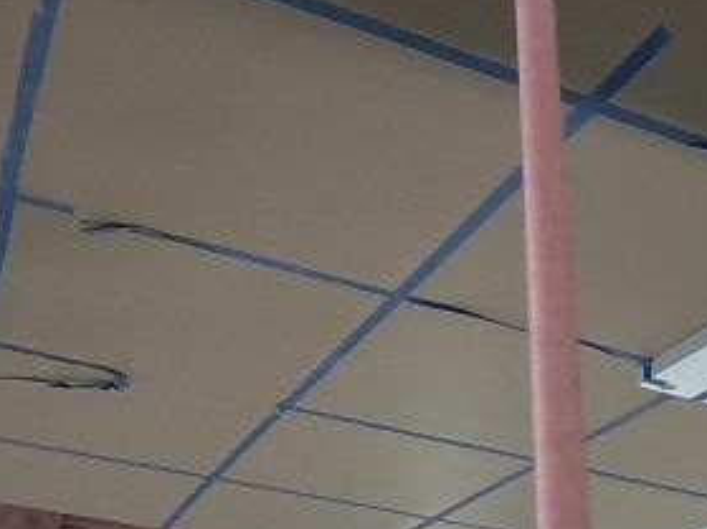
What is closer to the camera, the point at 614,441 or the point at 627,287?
the point at 627,287

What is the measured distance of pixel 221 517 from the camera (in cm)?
128.0

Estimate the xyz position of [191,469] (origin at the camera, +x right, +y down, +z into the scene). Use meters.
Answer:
(-0.154, 0.196, 1.135)

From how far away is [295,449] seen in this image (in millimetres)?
1050

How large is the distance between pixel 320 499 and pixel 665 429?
0.404 metres

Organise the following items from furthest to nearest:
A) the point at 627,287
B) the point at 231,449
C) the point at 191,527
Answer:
the point at 191,527 → the point at 231,449 → the point at 627,287

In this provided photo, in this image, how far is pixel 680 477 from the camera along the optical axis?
1.020 meters

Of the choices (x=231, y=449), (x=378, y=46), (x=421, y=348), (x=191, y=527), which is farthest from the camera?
(x=191, y=527)

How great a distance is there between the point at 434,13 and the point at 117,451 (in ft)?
2.320

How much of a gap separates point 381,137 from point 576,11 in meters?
0.134

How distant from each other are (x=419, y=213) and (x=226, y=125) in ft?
0.394

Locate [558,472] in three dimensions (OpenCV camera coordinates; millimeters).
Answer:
(28, 28, 157)

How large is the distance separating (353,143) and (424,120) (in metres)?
0.043

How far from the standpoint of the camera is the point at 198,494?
1205 mm

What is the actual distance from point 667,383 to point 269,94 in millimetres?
384

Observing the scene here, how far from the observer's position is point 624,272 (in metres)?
0.689

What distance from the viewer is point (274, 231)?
68.9cm

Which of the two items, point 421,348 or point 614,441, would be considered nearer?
point 421,348

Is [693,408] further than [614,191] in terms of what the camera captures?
Yes

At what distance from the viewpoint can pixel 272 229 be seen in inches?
27.02

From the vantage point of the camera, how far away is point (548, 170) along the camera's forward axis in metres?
0.183

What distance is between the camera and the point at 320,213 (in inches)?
26.19

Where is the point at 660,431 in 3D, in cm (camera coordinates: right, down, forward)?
(24.6, 13.4, 92.4)
